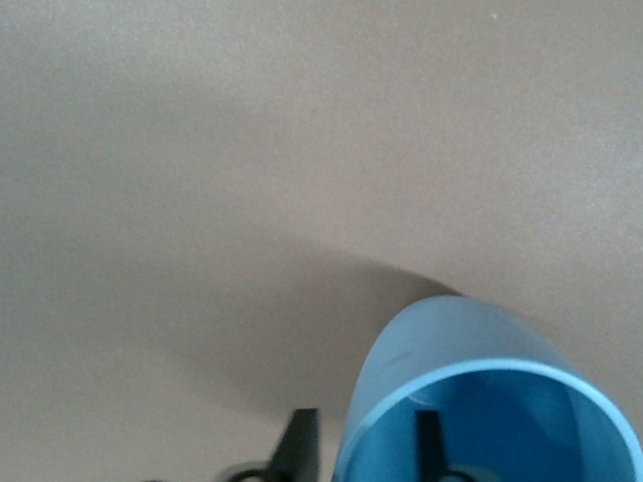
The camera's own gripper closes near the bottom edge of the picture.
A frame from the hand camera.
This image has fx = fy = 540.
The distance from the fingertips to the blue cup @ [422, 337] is 47 millimetres.
